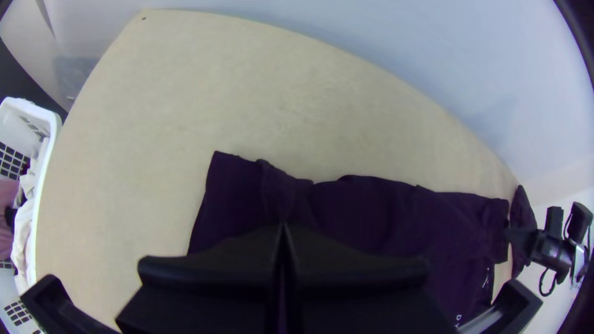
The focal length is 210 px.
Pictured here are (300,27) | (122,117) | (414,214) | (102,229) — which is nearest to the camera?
(102,229)

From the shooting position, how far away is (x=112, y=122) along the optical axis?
7.16 inches

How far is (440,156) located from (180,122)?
0.370m

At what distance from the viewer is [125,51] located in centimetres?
20.3

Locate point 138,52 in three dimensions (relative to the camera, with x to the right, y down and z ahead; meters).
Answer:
(-0.193, -0.159, 0.207)

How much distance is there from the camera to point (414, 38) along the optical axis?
0.232m

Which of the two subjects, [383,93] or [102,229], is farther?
[383,93]

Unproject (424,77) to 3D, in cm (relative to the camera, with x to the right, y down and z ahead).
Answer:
(25.6, -16.9, 29.4)

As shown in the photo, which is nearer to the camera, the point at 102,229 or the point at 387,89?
the point at 102,229

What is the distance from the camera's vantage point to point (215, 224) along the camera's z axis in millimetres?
177

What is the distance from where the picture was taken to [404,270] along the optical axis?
0.128 feet

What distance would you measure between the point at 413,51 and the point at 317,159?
0.252 meters

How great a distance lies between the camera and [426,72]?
0.930 ft

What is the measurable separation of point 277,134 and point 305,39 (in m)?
0.163

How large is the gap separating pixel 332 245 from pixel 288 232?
2.1 centimetres

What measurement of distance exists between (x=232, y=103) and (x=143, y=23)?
8.92 inches

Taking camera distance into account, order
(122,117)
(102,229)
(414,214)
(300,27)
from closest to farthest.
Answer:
(102,229)
(122,117)
(414,214)
(300,27)

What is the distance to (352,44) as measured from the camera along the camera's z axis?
28.1 cm

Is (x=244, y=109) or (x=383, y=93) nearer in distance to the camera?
(x=244, y=109)

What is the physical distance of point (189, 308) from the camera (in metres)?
0.034

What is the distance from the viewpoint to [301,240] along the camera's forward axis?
0.234 ft

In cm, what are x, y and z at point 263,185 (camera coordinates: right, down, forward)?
(-1.6, 1.2, 18.6)

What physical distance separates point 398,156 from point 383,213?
0.282ft
